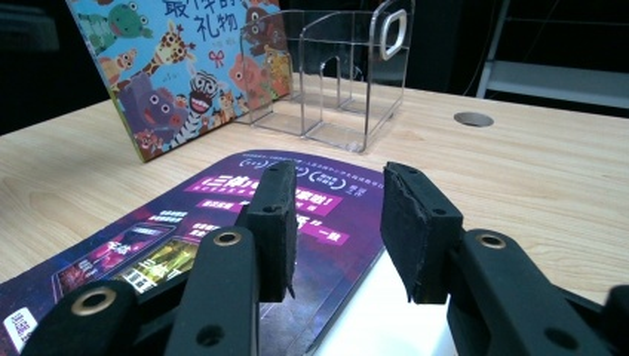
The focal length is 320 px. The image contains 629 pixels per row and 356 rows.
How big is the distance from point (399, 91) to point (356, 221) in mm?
283

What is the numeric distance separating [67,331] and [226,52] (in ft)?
1.369

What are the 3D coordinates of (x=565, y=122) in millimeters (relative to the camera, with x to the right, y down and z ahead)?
(328, -72, 415)

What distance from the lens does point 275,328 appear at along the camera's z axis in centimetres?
14.2

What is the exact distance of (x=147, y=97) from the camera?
34.7 centimetres

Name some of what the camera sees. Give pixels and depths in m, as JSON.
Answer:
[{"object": "purple magazine", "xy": [218, 205], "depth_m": 0.225}]

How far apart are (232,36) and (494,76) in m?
1.638

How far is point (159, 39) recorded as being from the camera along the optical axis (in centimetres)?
34.5

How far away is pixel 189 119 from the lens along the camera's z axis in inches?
15.38

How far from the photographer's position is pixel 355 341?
0.143 meters

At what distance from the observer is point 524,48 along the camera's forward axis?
62.88 inches

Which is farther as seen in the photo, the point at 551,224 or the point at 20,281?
the point at 551,224

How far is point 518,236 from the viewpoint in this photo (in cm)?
24.8

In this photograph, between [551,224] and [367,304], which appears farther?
[551,224]

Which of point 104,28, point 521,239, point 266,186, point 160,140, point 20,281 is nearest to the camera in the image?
point 266,186

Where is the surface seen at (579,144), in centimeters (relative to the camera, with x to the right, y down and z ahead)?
(30.3, -3.8, 36.5)

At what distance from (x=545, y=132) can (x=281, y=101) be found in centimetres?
36.0

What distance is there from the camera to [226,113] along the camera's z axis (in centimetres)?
43.2
